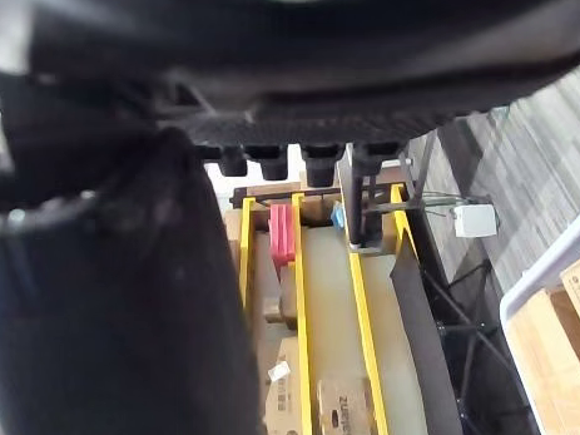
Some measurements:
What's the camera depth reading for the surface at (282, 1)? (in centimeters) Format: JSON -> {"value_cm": 4.8}
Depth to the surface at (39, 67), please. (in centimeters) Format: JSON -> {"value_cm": 4.8}
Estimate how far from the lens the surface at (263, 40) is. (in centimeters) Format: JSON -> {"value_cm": 5.0}
